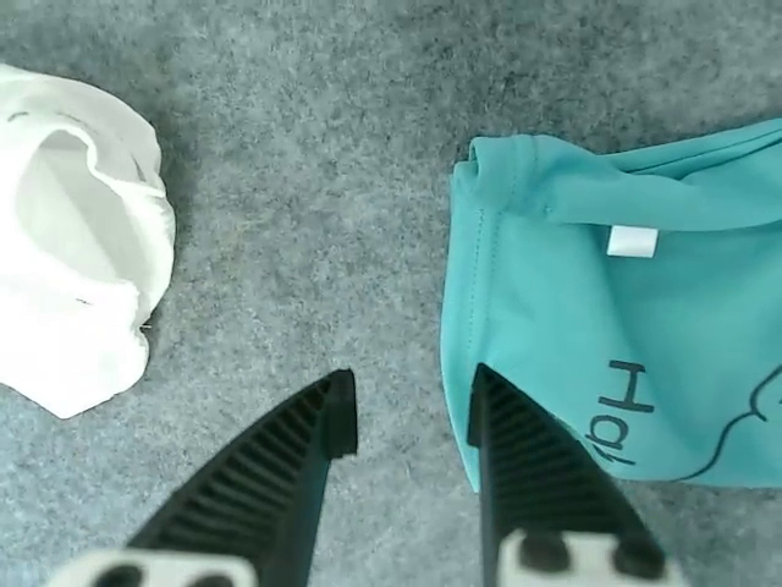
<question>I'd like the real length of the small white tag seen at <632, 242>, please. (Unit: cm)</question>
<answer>About 1.6cm</answer>
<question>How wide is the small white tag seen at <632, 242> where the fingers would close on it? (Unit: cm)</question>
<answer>About 1.1cm</answer>
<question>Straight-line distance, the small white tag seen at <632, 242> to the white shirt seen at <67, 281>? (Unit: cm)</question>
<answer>About 19.1cm</answer>
